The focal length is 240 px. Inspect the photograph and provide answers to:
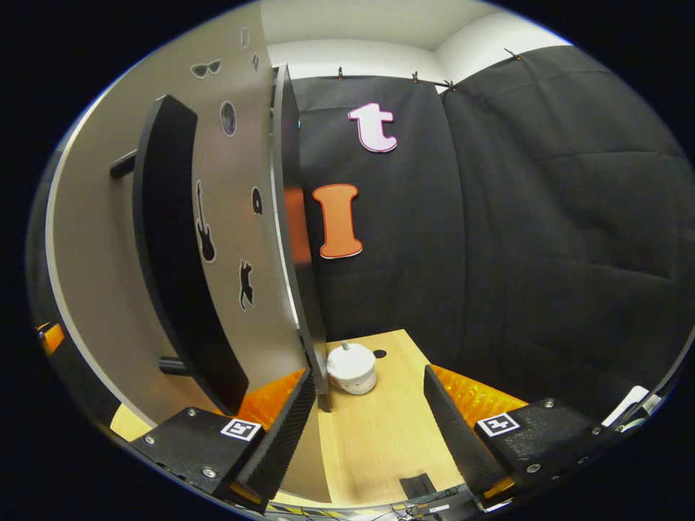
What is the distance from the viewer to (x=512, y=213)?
694 mm

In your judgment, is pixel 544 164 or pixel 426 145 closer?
pixel 544 164

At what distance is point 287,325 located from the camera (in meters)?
0.373

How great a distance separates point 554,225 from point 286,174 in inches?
30.67

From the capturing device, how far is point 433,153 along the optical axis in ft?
3.019

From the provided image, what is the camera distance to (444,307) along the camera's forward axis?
1011mm

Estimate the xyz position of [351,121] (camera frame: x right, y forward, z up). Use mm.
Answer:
(4, 852, 702)

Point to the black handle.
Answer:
(178, 245)

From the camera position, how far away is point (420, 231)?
3.152 feet

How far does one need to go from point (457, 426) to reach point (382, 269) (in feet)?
2.985

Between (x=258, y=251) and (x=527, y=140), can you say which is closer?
(x=258, y=251)

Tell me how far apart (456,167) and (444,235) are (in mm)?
392

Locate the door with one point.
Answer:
(117, 290)

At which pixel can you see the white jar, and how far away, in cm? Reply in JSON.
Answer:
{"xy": [352, 367], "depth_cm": 54.0}

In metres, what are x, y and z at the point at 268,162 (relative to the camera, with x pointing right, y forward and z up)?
(-0.144, 0.364, 0.199)

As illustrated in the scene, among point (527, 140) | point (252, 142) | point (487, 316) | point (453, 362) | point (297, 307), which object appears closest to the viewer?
point (252, 142)

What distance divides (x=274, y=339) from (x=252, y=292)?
89 millimetres

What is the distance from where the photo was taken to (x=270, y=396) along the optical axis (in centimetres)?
10.0

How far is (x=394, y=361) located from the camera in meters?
0.727

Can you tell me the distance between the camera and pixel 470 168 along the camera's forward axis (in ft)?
2.925
